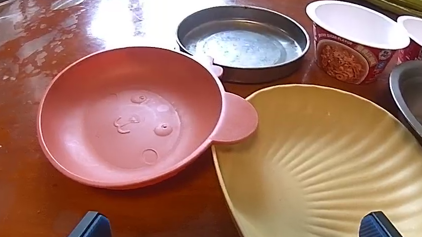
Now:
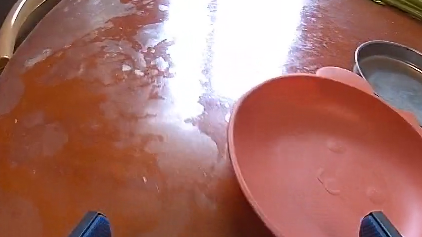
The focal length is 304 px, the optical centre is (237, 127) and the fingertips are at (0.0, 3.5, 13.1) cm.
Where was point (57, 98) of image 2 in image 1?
out of view
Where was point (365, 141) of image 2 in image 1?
[161, 87]
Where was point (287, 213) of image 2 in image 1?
[79, 159]
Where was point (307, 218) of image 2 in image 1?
[98, 157]
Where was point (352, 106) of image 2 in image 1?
[149, 62]
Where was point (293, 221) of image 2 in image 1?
[85, 162]
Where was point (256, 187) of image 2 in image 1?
[55, 147]
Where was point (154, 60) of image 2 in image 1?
[25, 67]
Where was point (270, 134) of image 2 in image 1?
[76, 104]
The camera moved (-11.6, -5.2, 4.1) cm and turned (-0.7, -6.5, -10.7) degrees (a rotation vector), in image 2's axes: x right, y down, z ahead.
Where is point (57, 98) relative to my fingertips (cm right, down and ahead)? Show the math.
Match in image 1: out of view, so can't triangulate
Estimated depth ~ 21.2 cm
Right of the camera ~ -14.5 cm
Down from the camera ~ -2.3 cm
Offset = (right, down, depth) - fingertips = (-14.5, -2.3, 21.2) - (0.0, 3.5, 13.1) = (-14.5, -5.8, 8.1) cm
Between the fingers? no
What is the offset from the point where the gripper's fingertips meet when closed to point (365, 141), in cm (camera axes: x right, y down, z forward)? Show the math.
Match in image 1: (161, 87)
Lens distortion: small
With the camera's turn undone = (161, 87) rotated by (0.7, 6.5, 10.7) degrees = (205, 74)
Disparity in x = 205 - 365 = -160 px
Pixels from centre = 205 - 237 = -32 px
Depth = (focal length * move right - pixels from centre * move ahead) / disparity = (304 * (-11.6) - (-32) * 4.1) / (-160) = (-3526.4 - (-131.2)) / (-160) = -3395.2 / (-160) = 21.2 cm
Right of the camera ~ 9.5 cm
Down from the camera ~ 1.1 cm
Offset = (right, down, depth) - fingertips = (9.5, 1.1, 21.2) - (0.0, 3.5, 13.1) = (9.5, -2.4, 8.1) cm
Between the fingers? no
